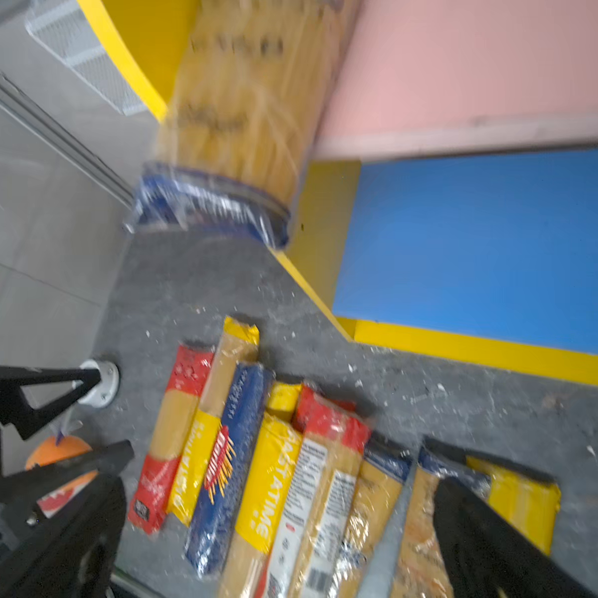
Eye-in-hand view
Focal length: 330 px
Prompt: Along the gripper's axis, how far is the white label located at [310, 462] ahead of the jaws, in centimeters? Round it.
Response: 23 centimeters

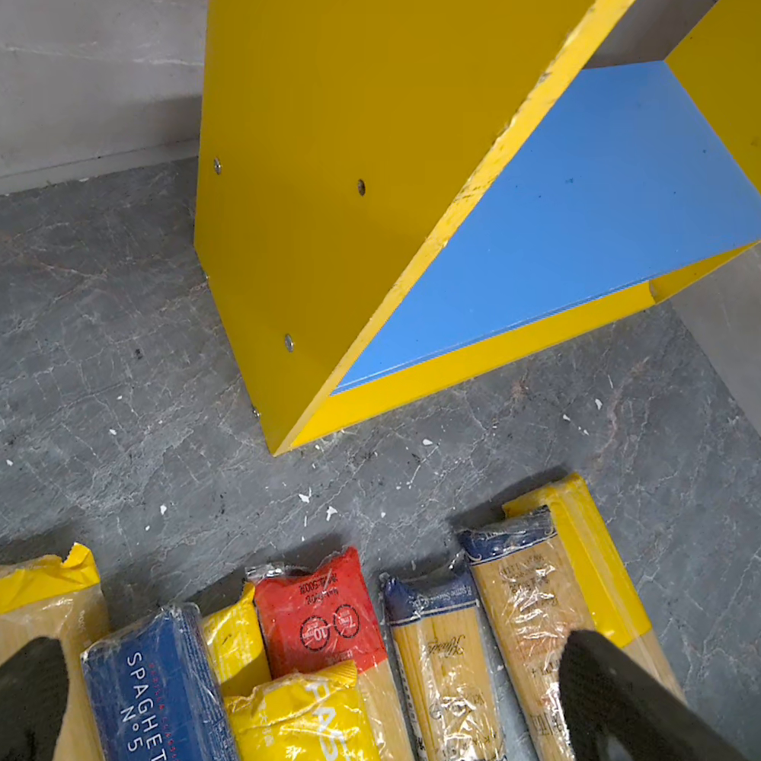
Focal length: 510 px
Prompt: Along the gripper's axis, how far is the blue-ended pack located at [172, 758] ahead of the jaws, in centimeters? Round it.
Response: 11 centimeters

